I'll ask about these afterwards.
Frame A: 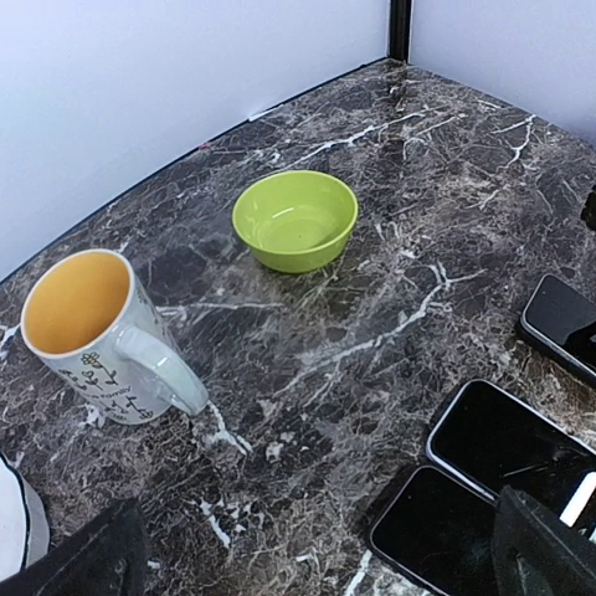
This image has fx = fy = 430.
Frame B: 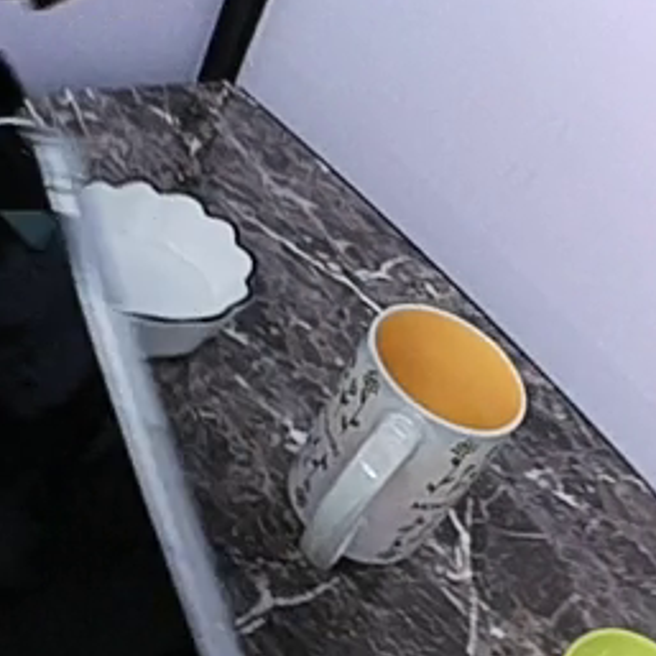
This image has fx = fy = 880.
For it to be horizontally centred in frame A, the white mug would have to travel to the right.
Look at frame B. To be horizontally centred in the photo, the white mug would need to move left.
